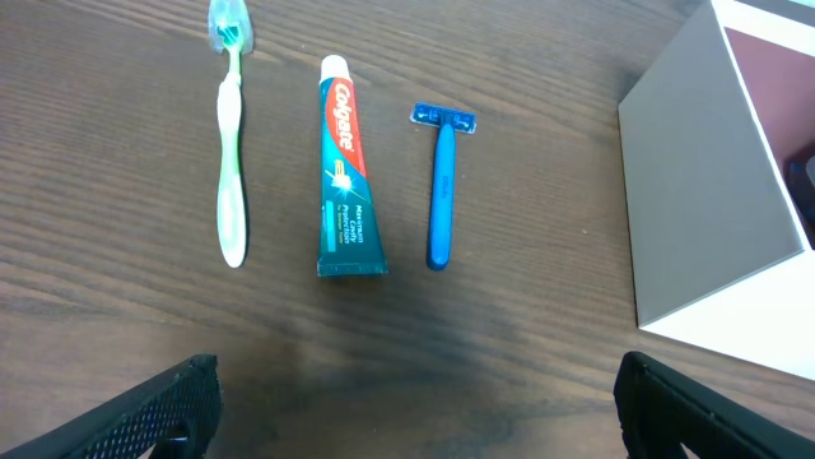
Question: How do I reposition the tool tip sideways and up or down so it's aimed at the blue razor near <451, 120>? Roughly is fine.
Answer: 27 mm to the right and 18 mm up should do it.

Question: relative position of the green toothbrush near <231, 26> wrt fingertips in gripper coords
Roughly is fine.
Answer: 113 mm to the left, 74 mm up and 218 mm forward.

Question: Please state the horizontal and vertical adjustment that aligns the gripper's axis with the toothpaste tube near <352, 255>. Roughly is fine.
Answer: To center the toothpaste tube near <352, 255> on the tool axis, the gripper moves 28 mm to the left and 28 mm down.

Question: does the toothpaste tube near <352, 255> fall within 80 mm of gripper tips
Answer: Nope

